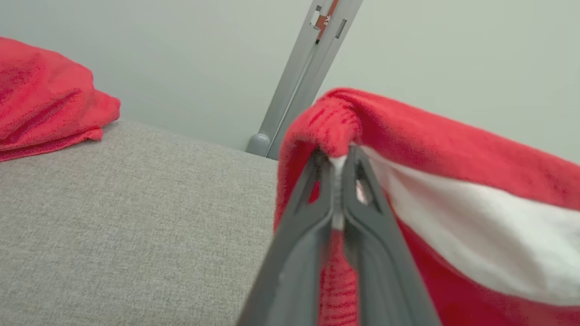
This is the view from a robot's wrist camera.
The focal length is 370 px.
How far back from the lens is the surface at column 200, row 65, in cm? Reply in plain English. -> The depth of the surface at column 200, row 65 is 65.0 cm.
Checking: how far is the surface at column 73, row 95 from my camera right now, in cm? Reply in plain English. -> The estimated depth of the surface at column 73, row 95 from the camera is 31.5 cm.
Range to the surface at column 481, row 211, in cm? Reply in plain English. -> Along the camera's viewing axis, the surface at column 481, row 211 is 10.1 cm out.
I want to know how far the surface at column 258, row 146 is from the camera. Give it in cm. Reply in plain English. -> In this image, the depth of the surface at column 258, row 146 is roughly 73.3 cm.
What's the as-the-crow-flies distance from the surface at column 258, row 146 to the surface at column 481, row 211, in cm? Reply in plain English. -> Going straight from the surface at column 258, row 146 to the surface at column 481, row 211 covers 64.4 cm.
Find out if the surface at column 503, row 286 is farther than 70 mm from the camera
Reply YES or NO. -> YES
